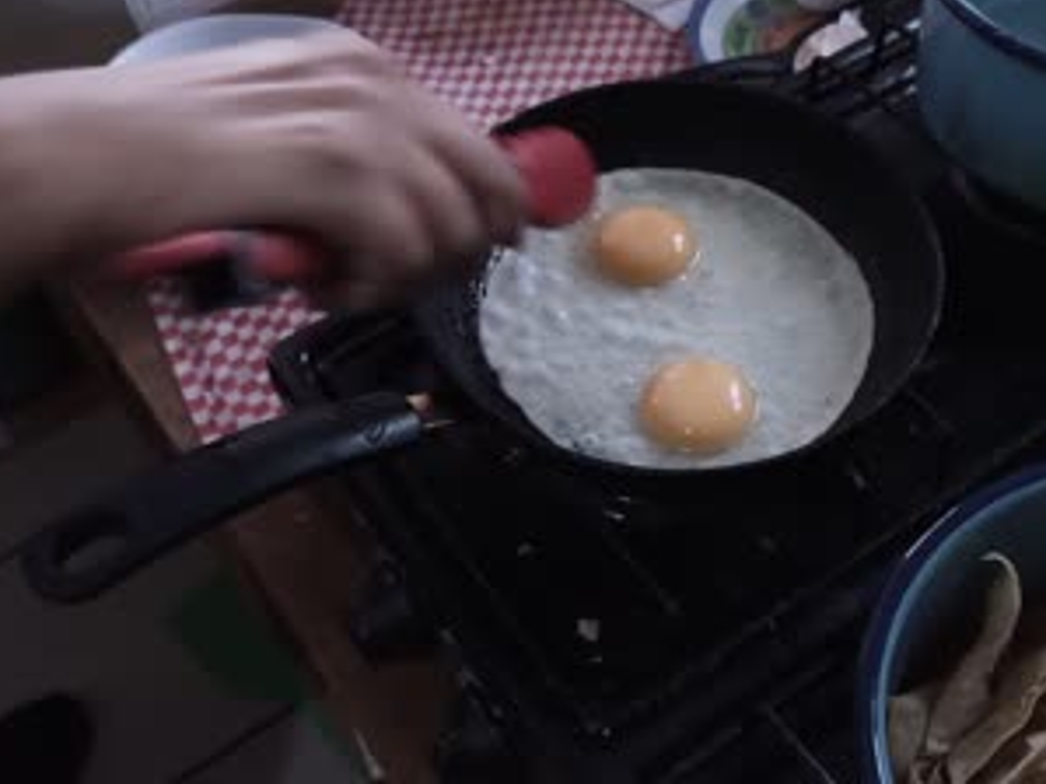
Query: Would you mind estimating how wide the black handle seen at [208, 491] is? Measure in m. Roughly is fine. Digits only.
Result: 0.03
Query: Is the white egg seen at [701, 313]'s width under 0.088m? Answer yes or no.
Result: No
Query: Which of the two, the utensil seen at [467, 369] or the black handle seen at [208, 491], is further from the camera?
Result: utensil
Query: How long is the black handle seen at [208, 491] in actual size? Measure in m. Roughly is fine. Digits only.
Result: 0.15
